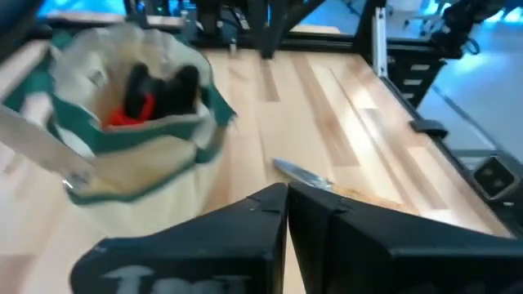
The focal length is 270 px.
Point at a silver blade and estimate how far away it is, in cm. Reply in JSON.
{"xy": [289, 168], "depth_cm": 33.9}
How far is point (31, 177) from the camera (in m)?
0.299
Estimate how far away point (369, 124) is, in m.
0.433
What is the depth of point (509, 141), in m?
1.873
